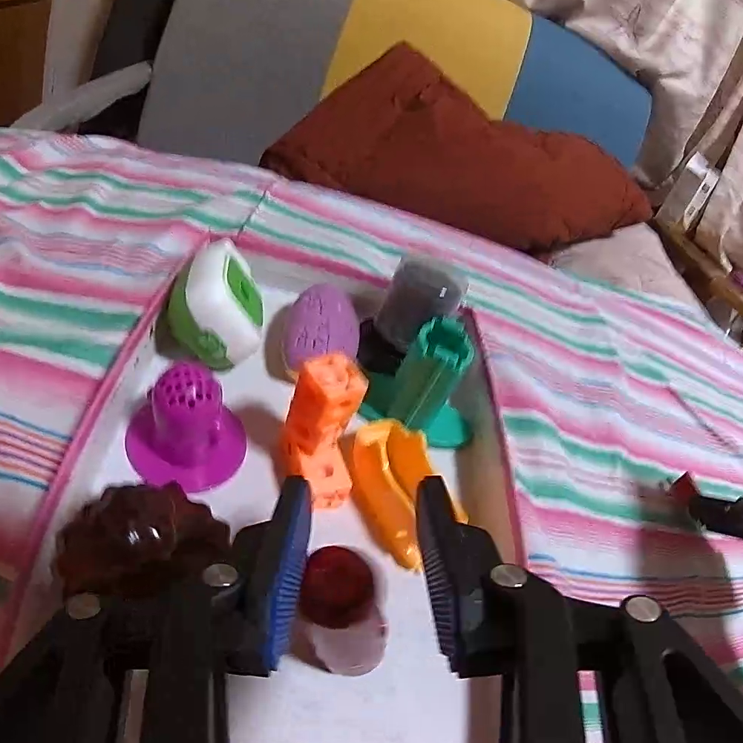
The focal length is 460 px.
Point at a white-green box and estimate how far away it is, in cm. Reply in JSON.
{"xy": [216, 312], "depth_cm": 20.1}
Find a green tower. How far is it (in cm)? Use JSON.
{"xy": [432, 379], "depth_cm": 21.1}
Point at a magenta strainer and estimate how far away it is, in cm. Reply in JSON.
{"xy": [182, 435], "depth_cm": 17.1}
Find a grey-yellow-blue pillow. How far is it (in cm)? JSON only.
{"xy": [372, 27], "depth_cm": 71.7}
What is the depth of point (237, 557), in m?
0.083
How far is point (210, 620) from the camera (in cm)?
6.2
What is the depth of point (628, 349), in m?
0.411
